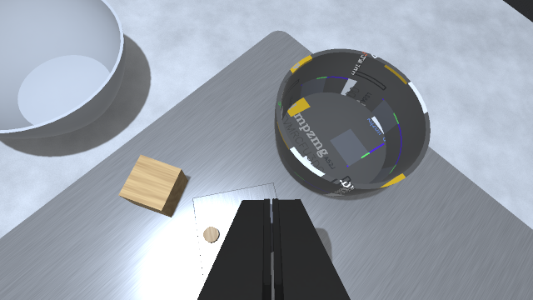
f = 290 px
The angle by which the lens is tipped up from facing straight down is 22 deg.
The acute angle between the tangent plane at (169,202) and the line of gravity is 1 deg.
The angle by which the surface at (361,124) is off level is 0 deg.
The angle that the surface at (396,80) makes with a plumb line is 3 deg.
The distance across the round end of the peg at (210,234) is 1.3 cm.
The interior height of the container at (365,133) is 5.9 cm.
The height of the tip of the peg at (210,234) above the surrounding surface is 1.2 cm.
